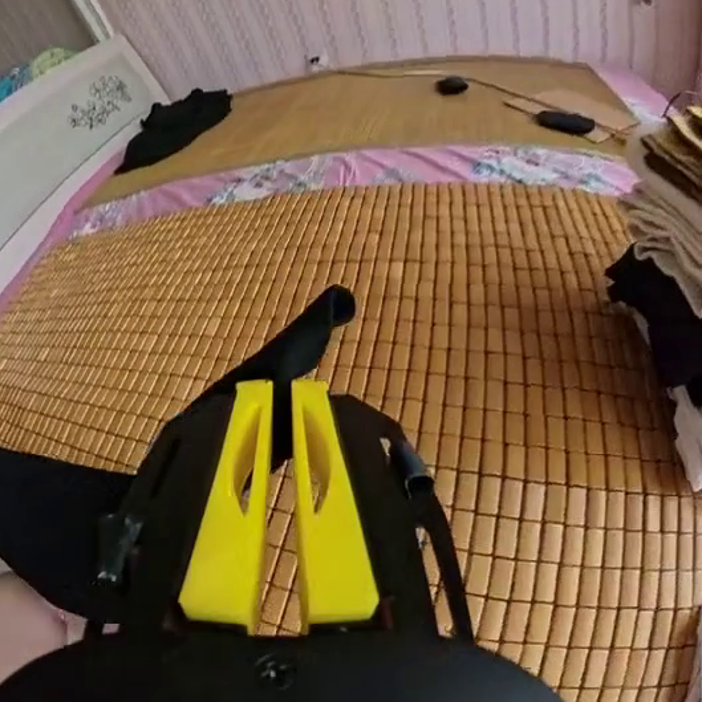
foreground pick, the spot at pixel <120, 325> vs the spot at pixel <118, 97> = The spot at pixel <120, 325>.
lens-to-spot at pixel <494, 413> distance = 42.8 cm.
deeper object, the spot at pixel <519, 388> vs the spot at pixel <494, 608> = The spot at pixel <519, 388>.
more distant: the spot at pixel <215, 291> or the spot at pixel <433, 320> = The spot at pixel <215, 291>.
the spot at pixel <120, 325> to the spot at pixel <433, 320> straight line = 60.3 cm.
